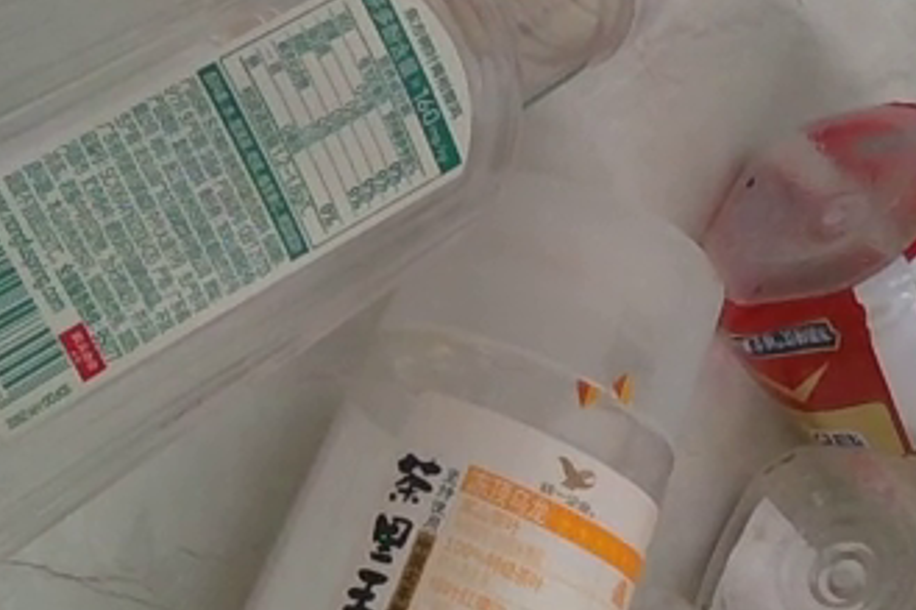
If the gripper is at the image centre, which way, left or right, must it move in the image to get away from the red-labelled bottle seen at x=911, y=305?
Left
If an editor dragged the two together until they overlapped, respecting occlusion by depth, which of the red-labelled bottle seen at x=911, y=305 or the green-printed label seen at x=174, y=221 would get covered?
The red-labelled bottle
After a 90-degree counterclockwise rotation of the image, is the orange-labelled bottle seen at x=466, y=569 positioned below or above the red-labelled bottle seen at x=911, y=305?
Below
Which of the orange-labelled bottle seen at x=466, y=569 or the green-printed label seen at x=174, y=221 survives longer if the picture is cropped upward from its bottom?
The green-printed label
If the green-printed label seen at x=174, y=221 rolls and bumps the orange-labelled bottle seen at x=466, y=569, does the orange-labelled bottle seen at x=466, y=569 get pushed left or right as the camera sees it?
Right
